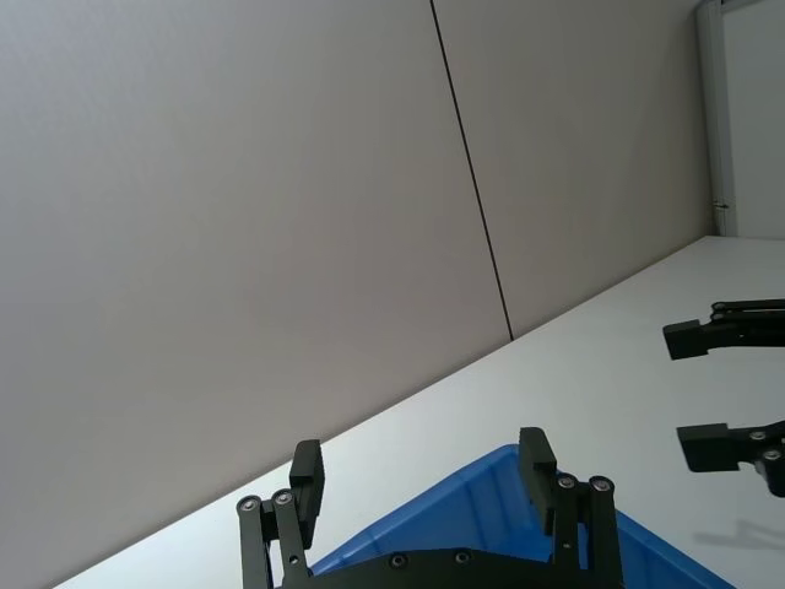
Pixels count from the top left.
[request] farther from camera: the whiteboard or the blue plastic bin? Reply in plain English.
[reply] The whiteboard, I'd say.
